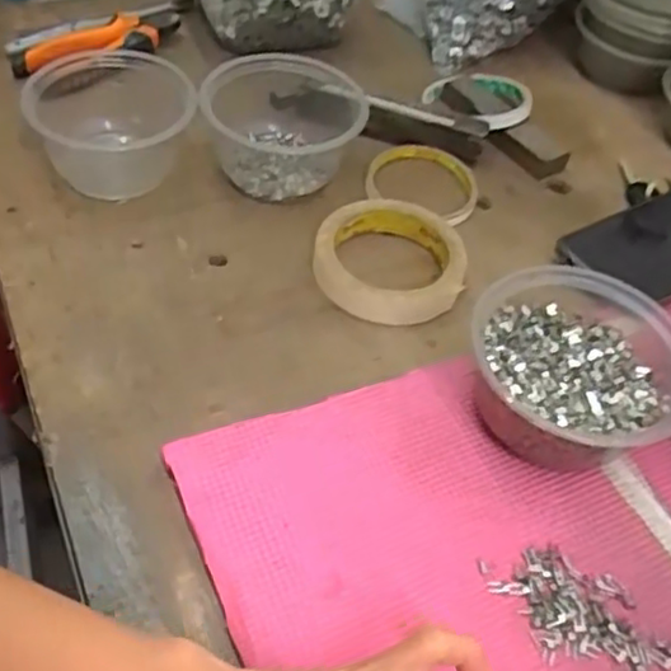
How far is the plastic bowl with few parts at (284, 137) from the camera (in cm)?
58.0
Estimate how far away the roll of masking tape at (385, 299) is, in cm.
52.4
